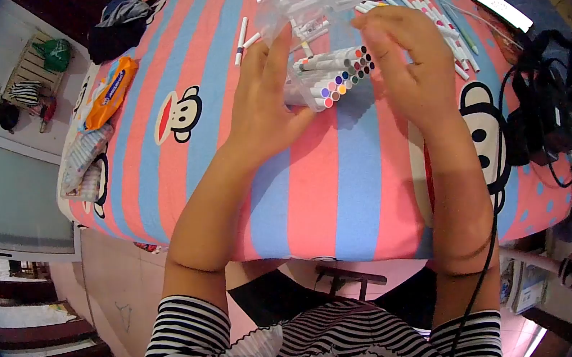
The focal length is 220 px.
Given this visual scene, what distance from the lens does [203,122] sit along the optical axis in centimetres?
33.6

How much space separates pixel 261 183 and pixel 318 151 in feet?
0.282

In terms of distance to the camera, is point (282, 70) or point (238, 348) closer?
point (282, 70)

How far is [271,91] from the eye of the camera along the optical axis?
182 millimetres

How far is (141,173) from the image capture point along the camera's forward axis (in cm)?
34.6

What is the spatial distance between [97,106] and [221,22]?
33.8 centimetres

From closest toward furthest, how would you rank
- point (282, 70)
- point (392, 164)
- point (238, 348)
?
point (282, 70) → point (238, 348) → point (392, 164)

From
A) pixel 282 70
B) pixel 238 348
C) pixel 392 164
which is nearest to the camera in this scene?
pixel 282 70

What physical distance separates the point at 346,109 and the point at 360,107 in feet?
0.062

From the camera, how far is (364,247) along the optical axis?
10.51 inches

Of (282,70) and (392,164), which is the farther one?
(392,164)

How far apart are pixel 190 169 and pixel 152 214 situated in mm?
120

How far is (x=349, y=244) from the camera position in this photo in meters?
0.271

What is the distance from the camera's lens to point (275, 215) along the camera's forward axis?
0.287 meters

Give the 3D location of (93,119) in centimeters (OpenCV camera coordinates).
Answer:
(-43.1, -13.0, 34.4)

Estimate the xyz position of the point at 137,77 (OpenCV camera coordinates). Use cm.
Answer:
(-36.1, -24.4, 41.0)

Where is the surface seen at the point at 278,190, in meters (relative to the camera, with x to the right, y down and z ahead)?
(-0.010, 0.015, 0.286)

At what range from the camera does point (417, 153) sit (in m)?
0.241

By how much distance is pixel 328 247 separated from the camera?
0.282 meters

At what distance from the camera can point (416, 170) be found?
0.240 meters

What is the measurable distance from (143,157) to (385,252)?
425 millimetres

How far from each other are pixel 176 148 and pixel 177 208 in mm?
100
